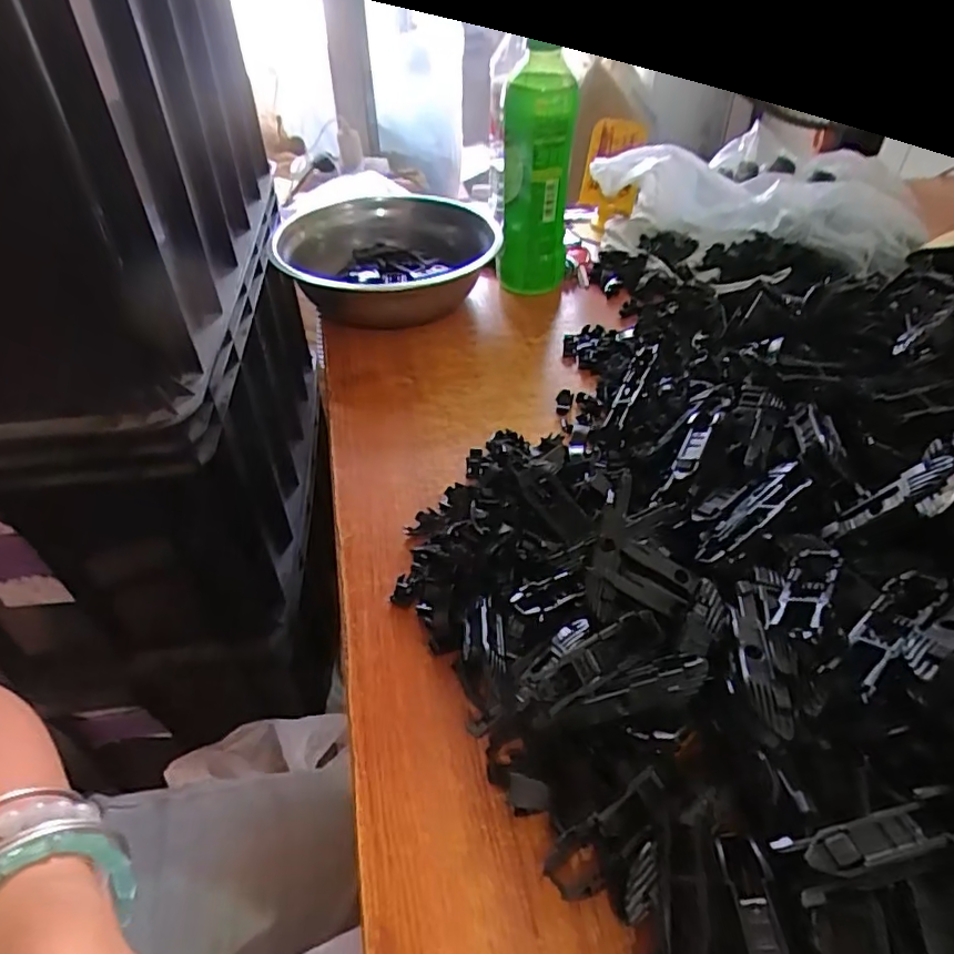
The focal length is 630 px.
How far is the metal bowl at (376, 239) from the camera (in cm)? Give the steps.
Edges: (270, 252), (498, 252)
Actual size: about 21.2 cm
Apparent size = 498 - 270 = 228 px
Distance from the camera = focal length * actual size / apparent size = 630 * 21.2 / 228 = 58.6 cm
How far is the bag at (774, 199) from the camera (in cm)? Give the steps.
Edges: (595, 183), (916, 208)
Actual size: about 30.0 cm
Apparent size = sqrt((916 - 595)^2 + (208 - 183)^2) = 322 px
Distance from the camera = focal length * actual size / apparent size = 630 * 30.0 / 322 = 58.7 cm
